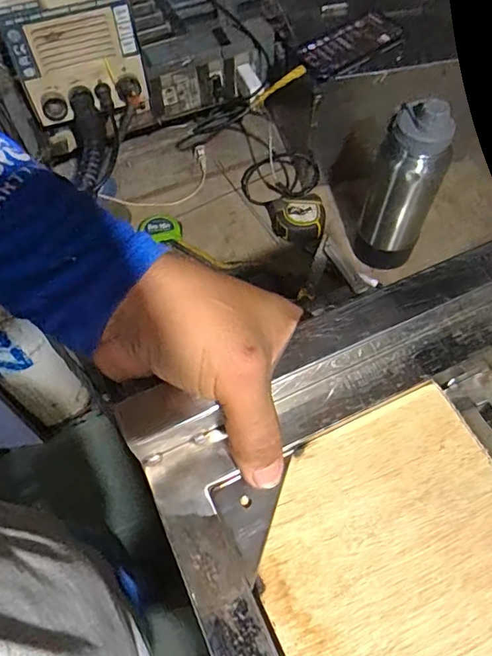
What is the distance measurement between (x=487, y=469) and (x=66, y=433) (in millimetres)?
1387

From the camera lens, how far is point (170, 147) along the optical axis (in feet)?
3.005

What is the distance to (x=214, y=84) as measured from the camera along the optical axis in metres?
0.802

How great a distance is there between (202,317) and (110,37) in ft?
1.872

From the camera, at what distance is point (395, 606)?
0.216 metres

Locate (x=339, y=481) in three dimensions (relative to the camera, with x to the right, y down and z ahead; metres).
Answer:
(0.047, 0.077, 0.244)

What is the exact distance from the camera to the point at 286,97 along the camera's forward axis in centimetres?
89.3

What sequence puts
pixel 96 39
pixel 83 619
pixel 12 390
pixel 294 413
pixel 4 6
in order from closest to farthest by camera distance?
pixel 294 413 → pixel 83 619 → pixel 4 6 → pixel 96 39 → pixel 12 390

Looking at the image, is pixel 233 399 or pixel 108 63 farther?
pixel 108 63

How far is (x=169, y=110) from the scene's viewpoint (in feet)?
2.650

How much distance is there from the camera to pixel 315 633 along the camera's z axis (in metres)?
0.213

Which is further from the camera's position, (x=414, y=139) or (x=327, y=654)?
(x=414, y=139)

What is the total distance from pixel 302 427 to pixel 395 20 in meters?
0.744

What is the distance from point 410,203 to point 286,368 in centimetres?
48.6

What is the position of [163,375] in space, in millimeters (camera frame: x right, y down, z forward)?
(-38, 22, 222)

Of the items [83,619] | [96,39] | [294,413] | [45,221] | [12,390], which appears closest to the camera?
[45,221]

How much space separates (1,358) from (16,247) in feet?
3.418

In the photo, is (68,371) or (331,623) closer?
(331,623)

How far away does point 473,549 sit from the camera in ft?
0.744

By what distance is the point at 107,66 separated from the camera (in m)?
0.647

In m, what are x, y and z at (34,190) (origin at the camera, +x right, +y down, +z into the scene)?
(-0.091, -0.059, 0.210)

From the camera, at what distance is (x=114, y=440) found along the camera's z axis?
144.3 centimetres

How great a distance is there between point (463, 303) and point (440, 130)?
0.372m
